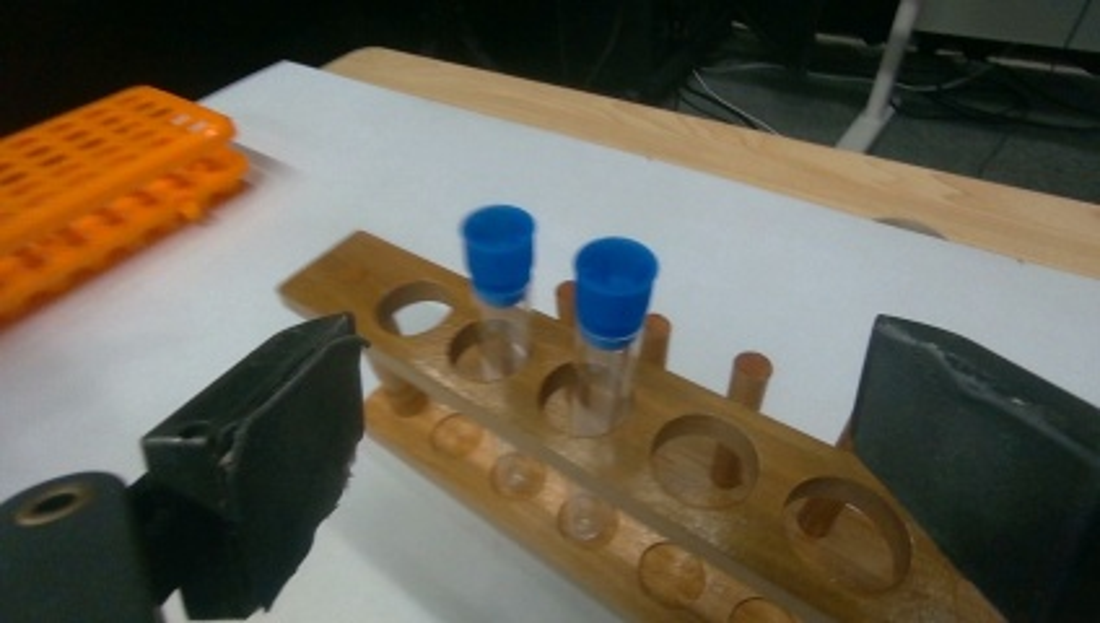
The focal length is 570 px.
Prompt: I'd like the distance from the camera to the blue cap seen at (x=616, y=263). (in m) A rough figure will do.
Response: Roughly 0.11 meters

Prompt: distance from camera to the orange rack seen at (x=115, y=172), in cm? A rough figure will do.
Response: Roughly 32 centimeters

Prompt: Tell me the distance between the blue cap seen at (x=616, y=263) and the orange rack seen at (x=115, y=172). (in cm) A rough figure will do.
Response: Roughly 34 centimeters

